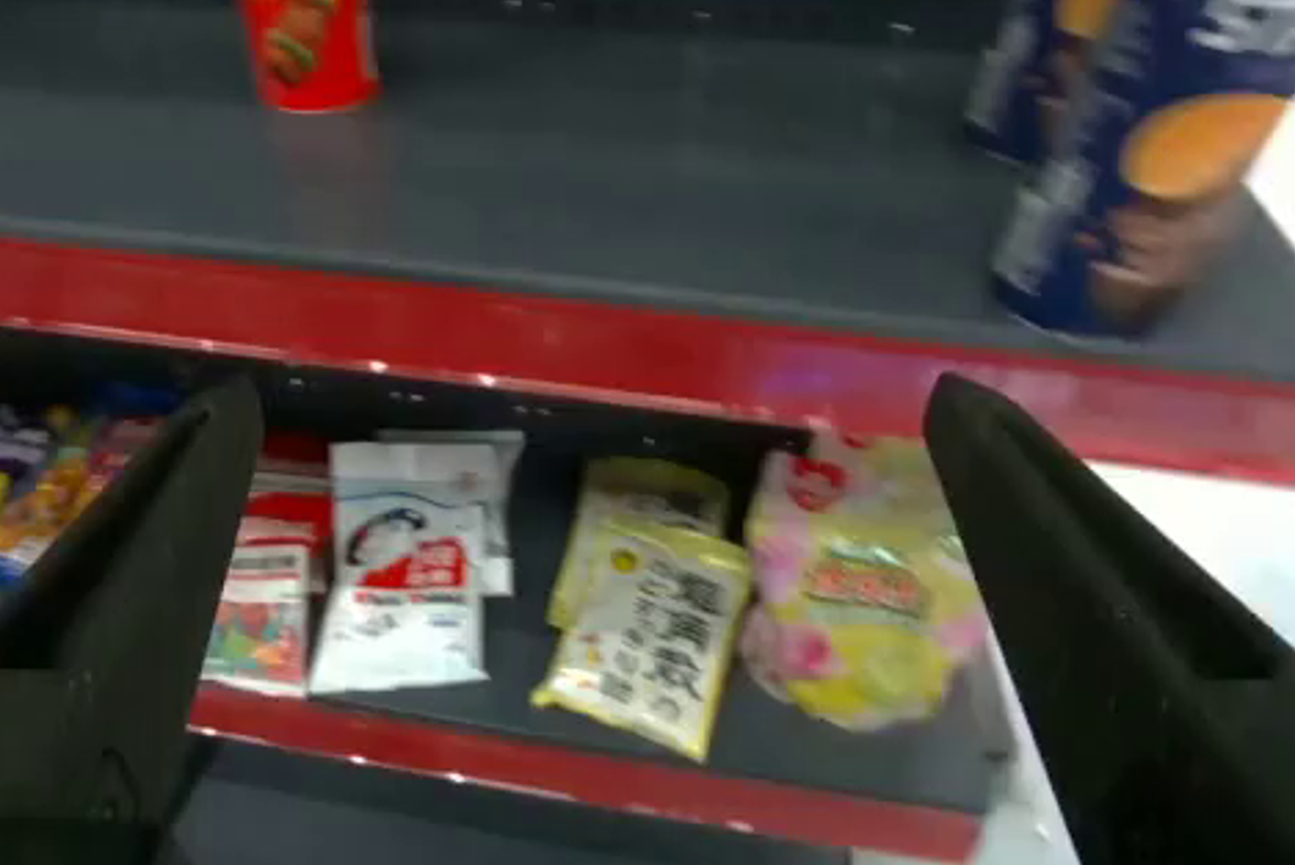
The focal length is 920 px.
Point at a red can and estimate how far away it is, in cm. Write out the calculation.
Pixel: (302, 17)
Opposite edges: (249, 29), (367, 17)
Size in the image = √((367 - 249)² + (29 - 17)²) = 119 px
Physical size ≈ 6.2 cm
Distance from the camera = focal length · physical size / size in the image = 920 · 6.2 / 119 = 47.9 cm
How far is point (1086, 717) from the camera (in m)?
0.09
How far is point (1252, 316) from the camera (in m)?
0.35
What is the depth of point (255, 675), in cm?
71.4
